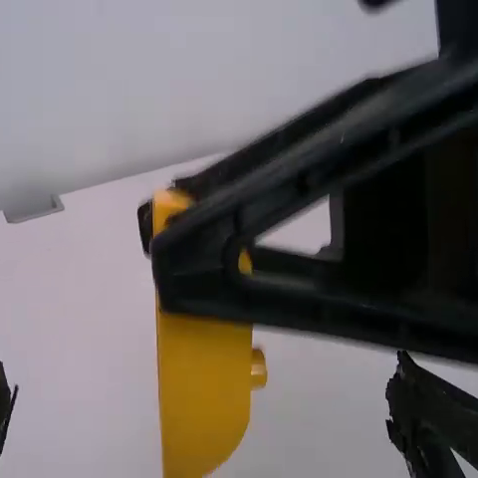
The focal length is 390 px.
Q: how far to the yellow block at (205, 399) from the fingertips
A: 0.007m
